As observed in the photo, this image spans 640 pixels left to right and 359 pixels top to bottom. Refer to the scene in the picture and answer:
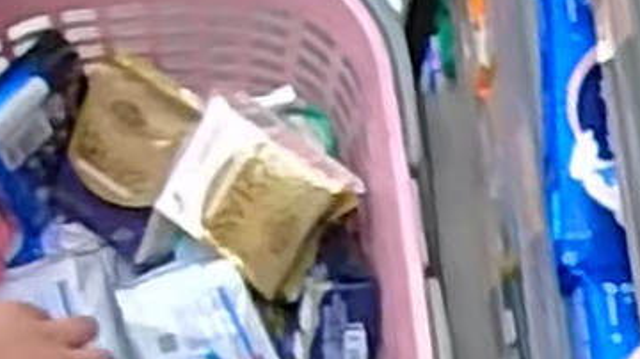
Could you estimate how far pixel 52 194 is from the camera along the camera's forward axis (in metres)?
0.93

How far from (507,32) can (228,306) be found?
0.823 feet

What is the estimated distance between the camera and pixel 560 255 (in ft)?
1.95

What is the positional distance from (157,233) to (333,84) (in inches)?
6.37

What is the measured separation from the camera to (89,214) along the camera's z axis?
0.91 metres

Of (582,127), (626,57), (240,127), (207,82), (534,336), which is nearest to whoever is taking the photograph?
(626,57)

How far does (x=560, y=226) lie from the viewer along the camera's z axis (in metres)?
0.60

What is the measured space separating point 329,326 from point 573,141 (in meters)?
0.27

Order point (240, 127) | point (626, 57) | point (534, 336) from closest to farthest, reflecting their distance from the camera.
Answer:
point (626, 57)
point (534, 336)
point (240, 127)

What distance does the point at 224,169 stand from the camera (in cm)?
84.7

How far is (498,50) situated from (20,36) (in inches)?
12.58

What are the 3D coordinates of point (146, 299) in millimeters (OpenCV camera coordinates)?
(-113, 78, 850)

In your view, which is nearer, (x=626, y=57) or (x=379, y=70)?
(x=626, y=57)

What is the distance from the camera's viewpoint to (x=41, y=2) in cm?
85.0

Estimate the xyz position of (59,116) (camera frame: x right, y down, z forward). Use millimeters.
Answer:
(-177, -43, 887)

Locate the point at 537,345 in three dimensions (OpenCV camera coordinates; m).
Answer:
(0.112, 0.086, 0.685)

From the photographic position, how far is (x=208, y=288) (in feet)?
2.78

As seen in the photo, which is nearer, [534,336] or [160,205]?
[534,336]

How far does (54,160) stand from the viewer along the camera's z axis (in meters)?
0.91

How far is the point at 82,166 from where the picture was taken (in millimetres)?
893

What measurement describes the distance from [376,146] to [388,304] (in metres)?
0.11

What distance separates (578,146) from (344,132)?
32.3cm

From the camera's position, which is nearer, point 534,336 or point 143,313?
point 534,336
